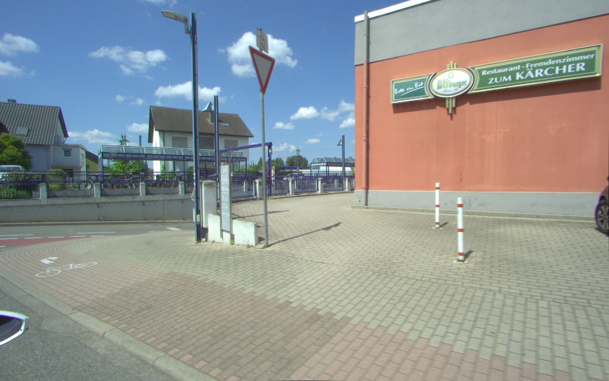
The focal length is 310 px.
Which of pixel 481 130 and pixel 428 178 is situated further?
pixel 428 178

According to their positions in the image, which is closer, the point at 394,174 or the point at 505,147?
the point at 505,147

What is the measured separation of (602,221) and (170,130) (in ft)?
132

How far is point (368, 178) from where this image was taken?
903 centimetres

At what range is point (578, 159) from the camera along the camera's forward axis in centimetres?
657

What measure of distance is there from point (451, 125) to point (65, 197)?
68.5 ft

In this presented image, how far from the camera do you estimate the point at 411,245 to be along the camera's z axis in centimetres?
556

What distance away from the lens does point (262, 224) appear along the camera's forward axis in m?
7.69

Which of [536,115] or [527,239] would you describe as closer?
[527,239]

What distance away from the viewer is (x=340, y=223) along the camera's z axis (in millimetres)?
7450

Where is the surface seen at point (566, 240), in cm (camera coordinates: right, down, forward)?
(441, 72, 526)

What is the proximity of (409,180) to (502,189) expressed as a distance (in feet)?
7.05

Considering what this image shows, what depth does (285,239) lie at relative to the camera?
634cm

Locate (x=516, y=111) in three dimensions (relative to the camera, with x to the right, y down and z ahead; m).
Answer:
(4.81, -1.86, 7.09)

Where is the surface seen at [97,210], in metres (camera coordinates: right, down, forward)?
(-13.03, 0.82, 19.53)

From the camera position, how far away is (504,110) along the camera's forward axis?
721cm

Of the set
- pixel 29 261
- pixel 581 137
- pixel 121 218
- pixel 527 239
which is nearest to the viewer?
pixel 527 239

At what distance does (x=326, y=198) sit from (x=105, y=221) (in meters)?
14.3

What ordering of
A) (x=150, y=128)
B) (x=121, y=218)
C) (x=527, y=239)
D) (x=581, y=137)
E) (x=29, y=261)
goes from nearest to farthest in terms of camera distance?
(x=527, y=239) < (x=581, y=137) < (x=29, y=261) < (x=121, y=218) < (x=150, y=128)

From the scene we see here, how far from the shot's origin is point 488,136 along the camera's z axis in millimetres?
7397

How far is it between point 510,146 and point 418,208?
2.49 m

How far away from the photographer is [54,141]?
33.4 m

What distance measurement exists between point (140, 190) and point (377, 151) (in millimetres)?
17999
